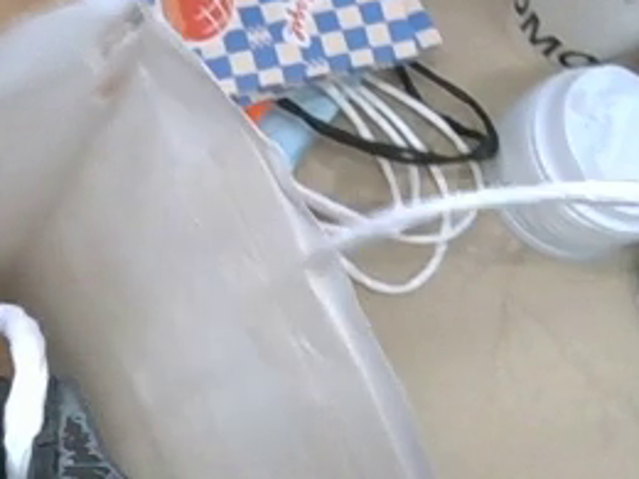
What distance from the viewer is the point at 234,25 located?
52.1 cm

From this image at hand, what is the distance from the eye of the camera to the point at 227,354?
29.3 centimetres

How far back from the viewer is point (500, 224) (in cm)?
57.7

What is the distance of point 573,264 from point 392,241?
0.097 metres

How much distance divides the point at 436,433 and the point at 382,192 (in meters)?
0.122

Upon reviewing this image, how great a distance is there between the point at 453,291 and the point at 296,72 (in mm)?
136

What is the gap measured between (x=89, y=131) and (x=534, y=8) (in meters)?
0.338

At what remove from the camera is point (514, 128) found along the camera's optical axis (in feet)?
1.822

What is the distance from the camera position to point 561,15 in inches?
22.43

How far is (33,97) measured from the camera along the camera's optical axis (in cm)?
30.1

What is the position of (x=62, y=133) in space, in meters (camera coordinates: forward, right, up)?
(0.314, -0.078, 0.032)

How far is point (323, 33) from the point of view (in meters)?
0.531

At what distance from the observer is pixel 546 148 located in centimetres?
54.1

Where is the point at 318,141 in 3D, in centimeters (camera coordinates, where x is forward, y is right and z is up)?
(55.9, -0.3, 5.1)

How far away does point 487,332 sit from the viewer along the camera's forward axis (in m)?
0.556

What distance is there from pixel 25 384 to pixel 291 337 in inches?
5.71

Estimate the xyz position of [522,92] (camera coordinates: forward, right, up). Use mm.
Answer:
(604, 104, 80)
